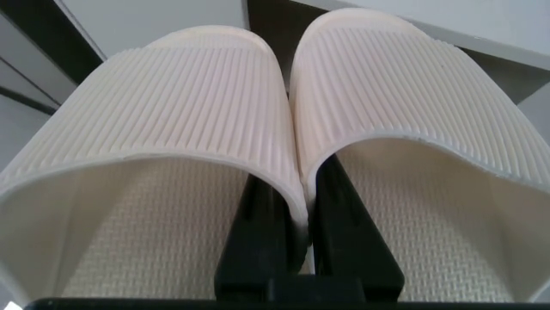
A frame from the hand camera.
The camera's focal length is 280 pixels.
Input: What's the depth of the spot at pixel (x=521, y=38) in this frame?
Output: 331mm
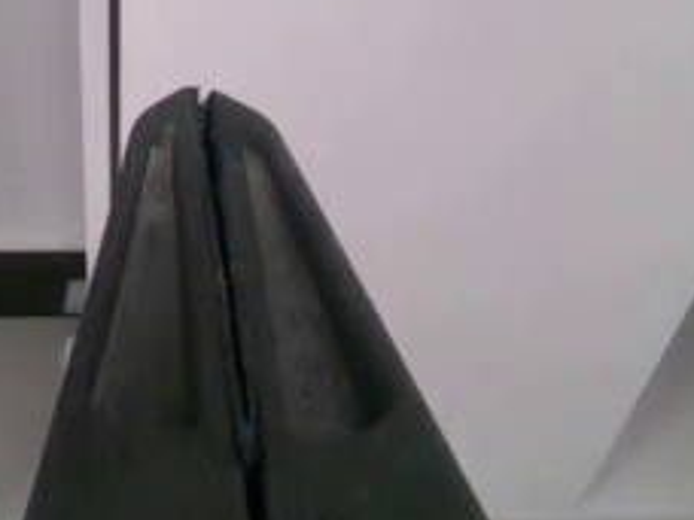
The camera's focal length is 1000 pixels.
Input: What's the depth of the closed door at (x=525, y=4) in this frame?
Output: 303mm
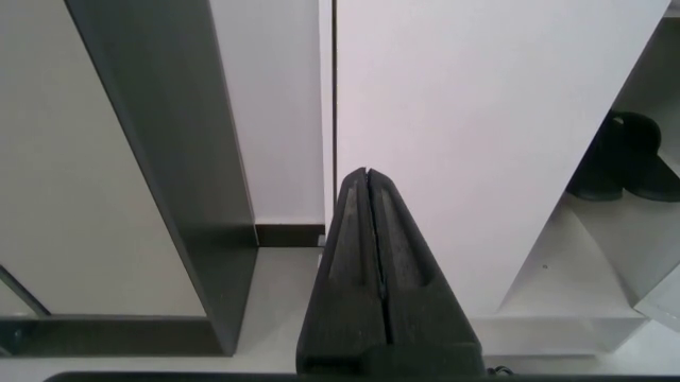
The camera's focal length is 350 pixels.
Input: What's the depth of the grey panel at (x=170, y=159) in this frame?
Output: 353mm
